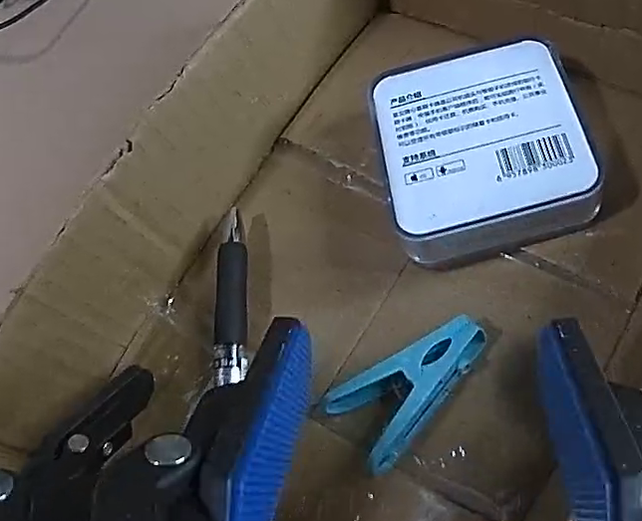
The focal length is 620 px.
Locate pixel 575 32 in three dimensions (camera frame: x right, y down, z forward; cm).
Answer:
(9.4, -8.5, 20.4)

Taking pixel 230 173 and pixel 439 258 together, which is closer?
pixel 439 258

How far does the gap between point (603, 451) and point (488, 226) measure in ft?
0.379

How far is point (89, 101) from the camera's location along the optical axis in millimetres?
311

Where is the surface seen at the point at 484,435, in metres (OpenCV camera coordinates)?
(0.049, 0.056, 0.182)

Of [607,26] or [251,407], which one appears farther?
[607,26]

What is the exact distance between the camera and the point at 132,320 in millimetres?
232

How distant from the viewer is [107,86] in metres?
0.311

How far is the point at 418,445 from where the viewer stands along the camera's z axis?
0.187m

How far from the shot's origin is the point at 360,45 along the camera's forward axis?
25.7 cm

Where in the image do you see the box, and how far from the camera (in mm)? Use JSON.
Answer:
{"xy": [100, 221], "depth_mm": 203}

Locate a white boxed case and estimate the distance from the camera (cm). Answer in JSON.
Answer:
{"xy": [484, 146], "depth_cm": 18.7}

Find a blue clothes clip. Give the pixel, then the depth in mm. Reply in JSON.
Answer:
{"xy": [418, 396], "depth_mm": 180}

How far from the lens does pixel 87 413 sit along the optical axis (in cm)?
19.0

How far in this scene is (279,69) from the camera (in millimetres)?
235

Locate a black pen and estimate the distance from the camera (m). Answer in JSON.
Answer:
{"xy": [230, 290], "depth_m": 0.216}

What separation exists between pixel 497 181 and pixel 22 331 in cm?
16.5

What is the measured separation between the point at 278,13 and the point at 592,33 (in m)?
0.119

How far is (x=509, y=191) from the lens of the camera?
179 mm

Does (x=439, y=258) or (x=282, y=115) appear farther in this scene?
(x=282, y=115)

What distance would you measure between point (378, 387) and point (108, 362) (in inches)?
4.24
